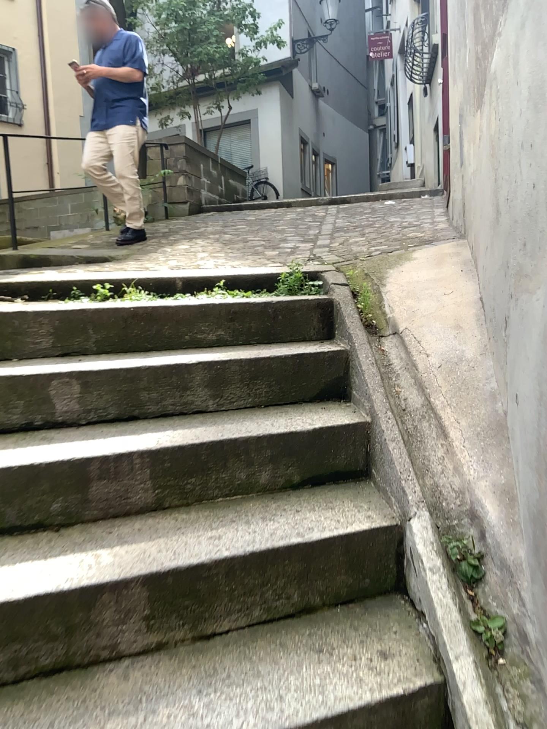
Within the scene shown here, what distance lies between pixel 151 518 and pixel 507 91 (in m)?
1.30

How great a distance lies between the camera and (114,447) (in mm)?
1622

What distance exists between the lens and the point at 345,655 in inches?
50.0

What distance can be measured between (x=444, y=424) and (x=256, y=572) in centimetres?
68

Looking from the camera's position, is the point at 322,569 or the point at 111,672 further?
the point at 322,569

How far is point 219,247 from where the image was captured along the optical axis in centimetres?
374

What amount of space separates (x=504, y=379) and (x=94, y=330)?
4.53 feet

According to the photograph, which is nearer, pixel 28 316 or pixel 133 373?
pixel 133 373

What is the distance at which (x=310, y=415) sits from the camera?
1.87 meters

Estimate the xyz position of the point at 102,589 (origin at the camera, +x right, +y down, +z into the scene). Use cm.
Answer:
(-36, 49, 129)

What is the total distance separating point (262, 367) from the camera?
2070 millimetres

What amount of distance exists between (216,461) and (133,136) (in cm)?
339

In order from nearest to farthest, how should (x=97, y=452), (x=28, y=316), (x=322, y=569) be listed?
(x=322, y=569) < (x=97, y=452) < (x=28, y=316)

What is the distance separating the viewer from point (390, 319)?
7.40 feet

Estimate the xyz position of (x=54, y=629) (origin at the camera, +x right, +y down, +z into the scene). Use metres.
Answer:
(-0.45, 0.57, 1.26)

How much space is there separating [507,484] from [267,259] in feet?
6.81

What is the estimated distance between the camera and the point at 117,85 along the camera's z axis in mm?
4289

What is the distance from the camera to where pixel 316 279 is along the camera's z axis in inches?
111

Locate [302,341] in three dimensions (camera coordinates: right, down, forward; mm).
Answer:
(115, -57, 2359)

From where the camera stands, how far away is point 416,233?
11.3ft

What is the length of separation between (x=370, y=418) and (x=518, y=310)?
58 cm

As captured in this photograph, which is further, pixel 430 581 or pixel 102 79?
pixel 102 79

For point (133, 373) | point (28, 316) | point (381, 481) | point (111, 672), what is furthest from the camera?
point (28, 316)
